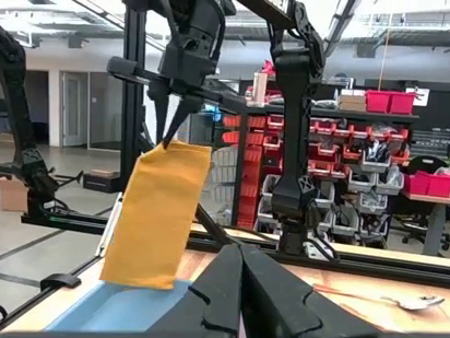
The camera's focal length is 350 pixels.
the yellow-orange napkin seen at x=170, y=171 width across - 10.1 centimeters
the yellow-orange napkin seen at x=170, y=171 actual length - 21.6 centimeters
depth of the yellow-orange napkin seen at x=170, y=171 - 49.7 centimeters
